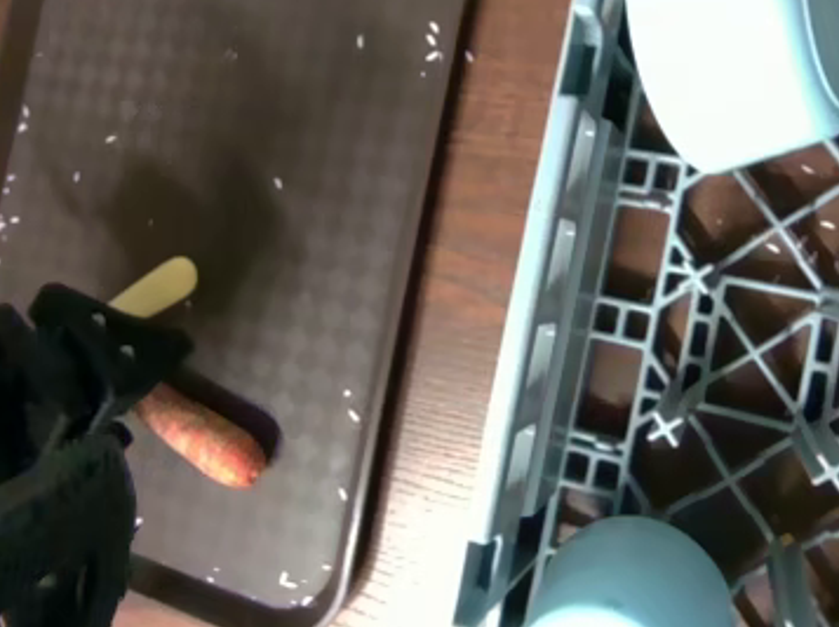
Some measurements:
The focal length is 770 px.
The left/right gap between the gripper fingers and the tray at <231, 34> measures 14.9 cm left.
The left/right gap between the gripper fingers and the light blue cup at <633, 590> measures 4.3 cm right.
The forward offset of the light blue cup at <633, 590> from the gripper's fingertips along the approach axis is 9.4 cm.
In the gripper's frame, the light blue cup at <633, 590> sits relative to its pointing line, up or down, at 13.0 cm down.
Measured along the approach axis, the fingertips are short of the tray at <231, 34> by 35.9 cm.
